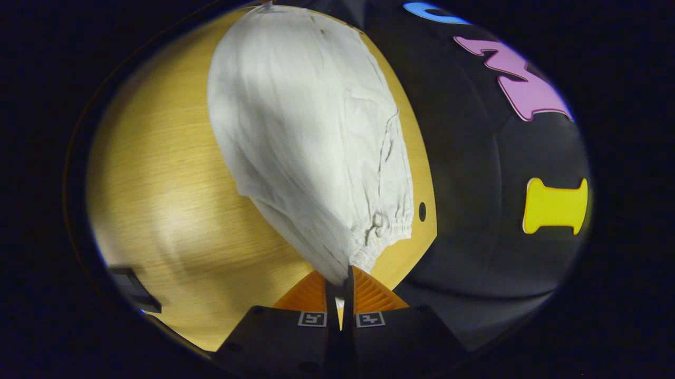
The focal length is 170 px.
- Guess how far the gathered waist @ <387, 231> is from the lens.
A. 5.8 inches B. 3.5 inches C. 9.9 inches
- C
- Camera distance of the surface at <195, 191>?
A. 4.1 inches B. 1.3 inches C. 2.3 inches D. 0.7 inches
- A
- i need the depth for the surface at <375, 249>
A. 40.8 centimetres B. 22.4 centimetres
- B
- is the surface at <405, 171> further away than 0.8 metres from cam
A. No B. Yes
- A
